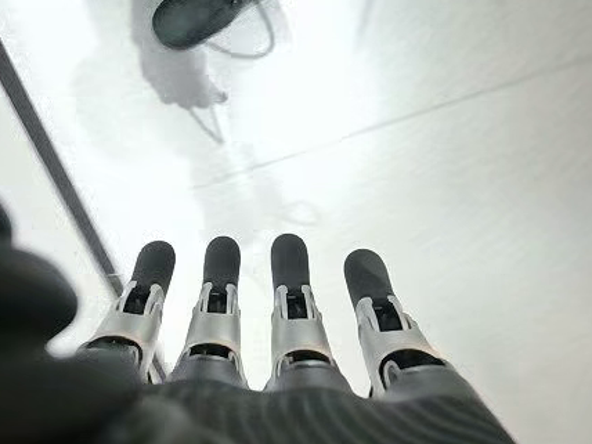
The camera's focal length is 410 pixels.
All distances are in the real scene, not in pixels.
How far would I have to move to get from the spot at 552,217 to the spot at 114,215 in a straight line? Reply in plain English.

The distance separating the spot at 552,217 and the spot at 114,215 is roughly 0.620 metres.

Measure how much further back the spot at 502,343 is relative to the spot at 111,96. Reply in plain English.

The offset in depth of the spot at 502,343 relative to the spot at 111,96 is 0.164 metres.

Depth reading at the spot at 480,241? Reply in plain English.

The distance from the camera to the spot at 480,241 is 0.640 metres.

